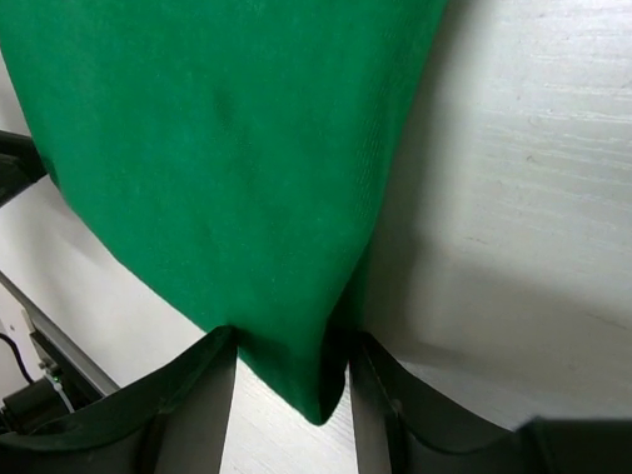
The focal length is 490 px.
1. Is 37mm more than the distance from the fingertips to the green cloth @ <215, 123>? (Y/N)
N.
